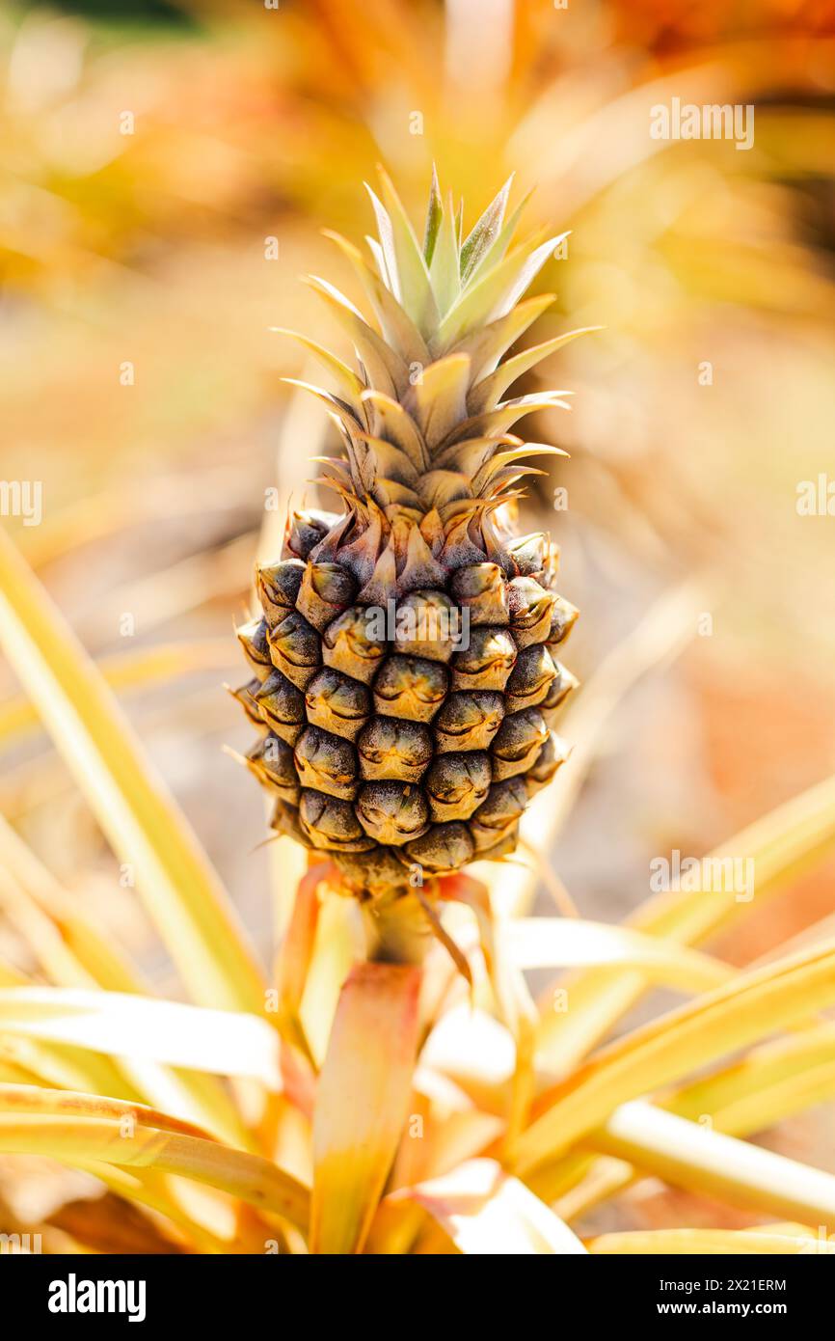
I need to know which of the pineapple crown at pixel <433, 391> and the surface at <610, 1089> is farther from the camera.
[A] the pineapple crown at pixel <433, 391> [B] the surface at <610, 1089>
[B] the surface at <610, 1089>
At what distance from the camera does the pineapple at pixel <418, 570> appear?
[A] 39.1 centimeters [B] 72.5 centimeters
[A] 39.1 centimeters
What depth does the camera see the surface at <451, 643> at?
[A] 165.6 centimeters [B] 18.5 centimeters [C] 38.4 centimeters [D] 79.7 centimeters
[C] 38.4 centimeters
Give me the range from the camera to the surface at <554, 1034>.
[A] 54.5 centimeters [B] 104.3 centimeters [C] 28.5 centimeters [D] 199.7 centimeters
[A] 54.5 centimeters
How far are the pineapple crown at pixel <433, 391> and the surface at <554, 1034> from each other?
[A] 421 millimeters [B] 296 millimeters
[B] 296 millimeters
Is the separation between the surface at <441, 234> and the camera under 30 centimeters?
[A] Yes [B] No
[B] No
